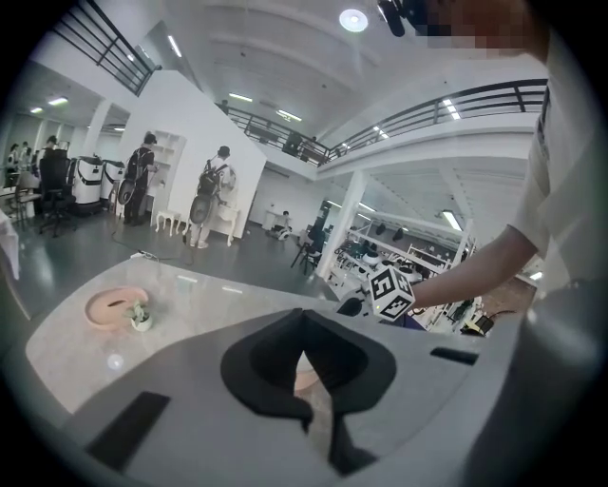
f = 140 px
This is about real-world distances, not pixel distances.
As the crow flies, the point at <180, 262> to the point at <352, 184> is 3.3 meters.
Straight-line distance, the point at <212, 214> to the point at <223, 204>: 0.7 meters.
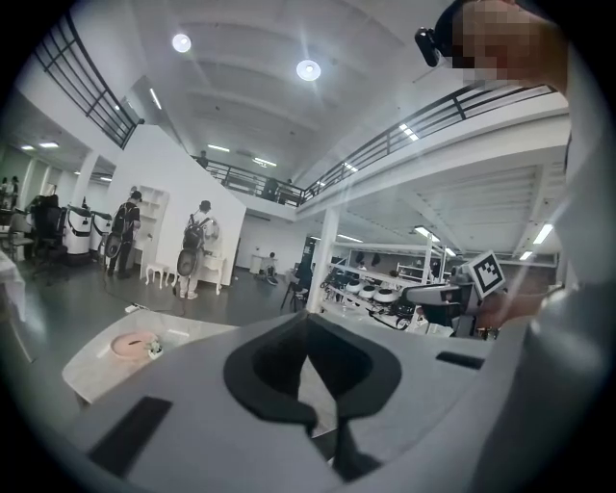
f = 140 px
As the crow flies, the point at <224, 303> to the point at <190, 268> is 0.9 meters.
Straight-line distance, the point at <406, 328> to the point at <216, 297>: 3.2 meters.
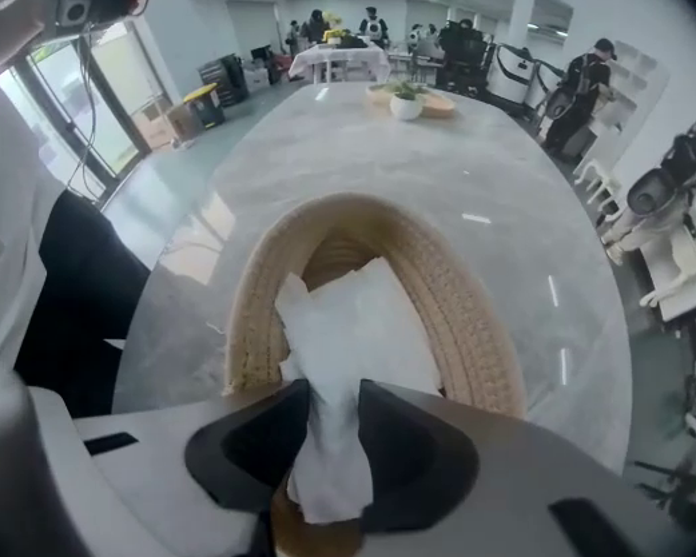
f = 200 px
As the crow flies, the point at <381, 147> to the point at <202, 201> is 0.3 meters.
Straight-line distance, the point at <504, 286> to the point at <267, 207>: 0.3 meters.
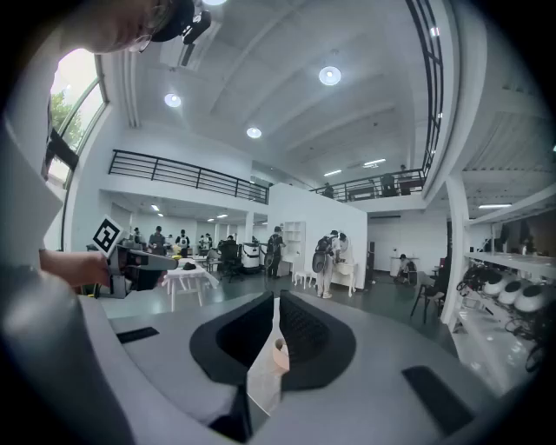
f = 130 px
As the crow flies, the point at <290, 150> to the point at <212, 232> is 6.6 meters.
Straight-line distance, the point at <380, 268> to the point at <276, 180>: 7.1 meters.
